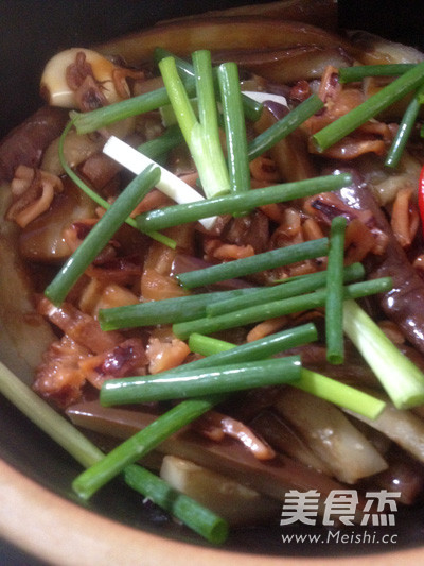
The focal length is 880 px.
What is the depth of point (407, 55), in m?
0.264
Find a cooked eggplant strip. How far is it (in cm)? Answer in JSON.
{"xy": [209, 452], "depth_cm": 19.9}
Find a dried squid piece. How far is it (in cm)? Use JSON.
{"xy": [32, 193], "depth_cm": 23.5}
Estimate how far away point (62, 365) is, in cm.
21.7
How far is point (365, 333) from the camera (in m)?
0.204
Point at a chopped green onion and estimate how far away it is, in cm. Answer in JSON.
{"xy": [277, 309], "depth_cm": 20.1}
